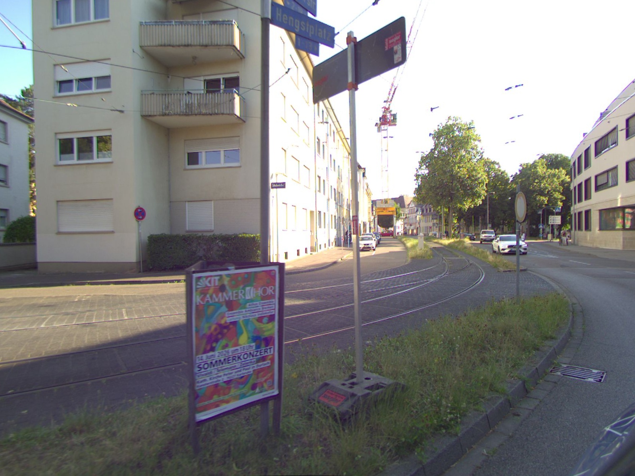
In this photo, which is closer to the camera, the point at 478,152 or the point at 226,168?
the point at 226,168

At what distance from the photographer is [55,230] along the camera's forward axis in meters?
17.6

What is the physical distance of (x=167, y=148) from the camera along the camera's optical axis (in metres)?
19.5

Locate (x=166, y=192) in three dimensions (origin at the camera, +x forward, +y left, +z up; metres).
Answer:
(19.42, 7.57, 2.20)

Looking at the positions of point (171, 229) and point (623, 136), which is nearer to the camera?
point (171, 229)

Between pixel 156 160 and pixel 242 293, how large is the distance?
10.5 meters

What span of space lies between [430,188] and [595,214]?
19.7 m

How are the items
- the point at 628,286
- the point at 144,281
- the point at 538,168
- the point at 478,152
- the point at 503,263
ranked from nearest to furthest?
the point at 628,286
the point at 144,281
the point at 503,263
the point at 478,152
the point at 538,168

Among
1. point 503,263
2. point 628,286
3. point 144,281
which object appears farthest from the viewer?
point 503,263

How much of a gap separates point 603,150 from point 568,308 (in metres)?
37.2

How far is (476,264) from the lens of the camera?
19.3 metres

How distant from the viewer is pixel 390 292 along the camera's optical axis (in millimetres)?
11065

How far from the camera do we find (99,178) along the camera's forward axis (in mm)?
17101

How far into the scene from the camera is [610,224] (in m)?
35.3

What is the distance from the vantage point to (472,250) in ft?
98.2

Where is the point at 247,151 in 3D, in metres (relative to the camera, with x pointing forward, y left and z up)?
(18.82, 3.39, 4.00)

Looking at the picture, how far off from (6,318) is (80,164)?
36.6ft

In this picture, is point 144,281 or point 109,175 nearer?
point 144,281

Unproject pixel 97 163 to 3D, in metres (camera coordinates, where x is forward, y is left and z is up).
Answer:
(17.13, 9.83, 3.21)

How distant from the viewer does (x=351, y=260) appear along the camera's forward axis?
25.3 meters

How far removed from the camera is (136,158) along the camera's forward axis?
55.9 ft

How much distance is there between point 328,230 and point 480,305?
3029 centimetres

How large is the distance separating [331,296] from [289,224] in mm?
12747
